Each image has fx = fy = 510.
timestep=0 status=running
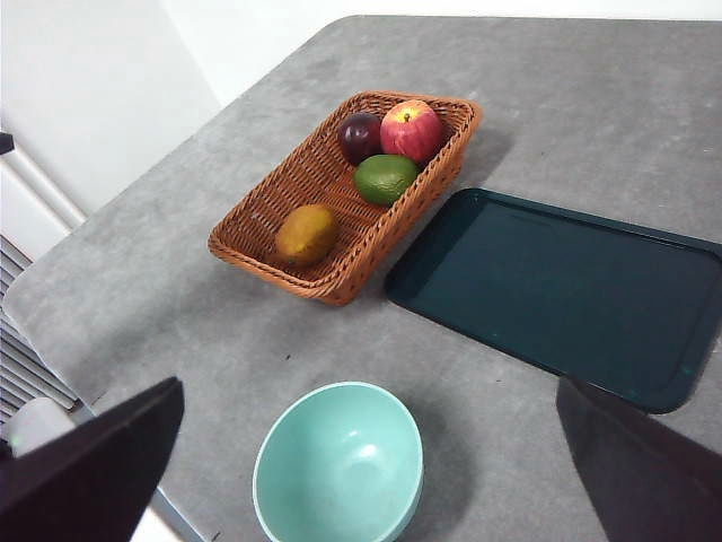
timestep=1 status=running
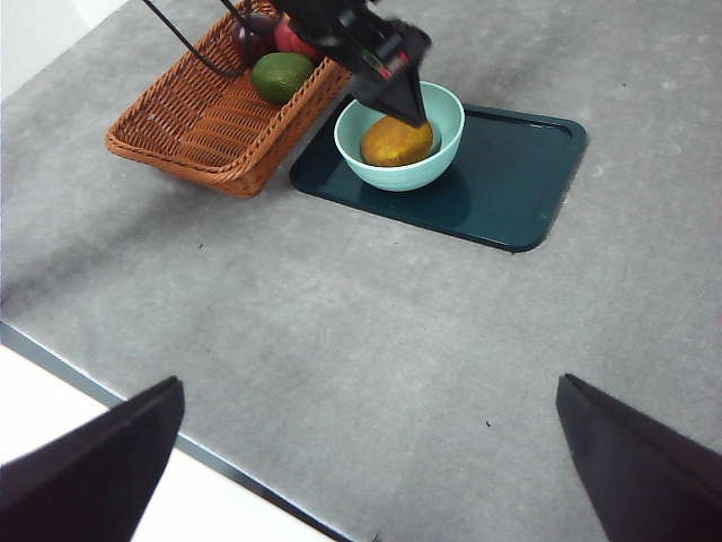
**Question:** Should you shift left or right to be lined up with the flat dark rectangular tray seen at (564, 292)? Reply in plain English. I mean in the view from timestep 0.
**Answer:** Should be right.

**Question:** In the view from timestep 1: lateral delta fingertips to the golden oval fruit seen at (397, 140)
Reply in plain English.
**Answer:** Should be 2.5 cm right.

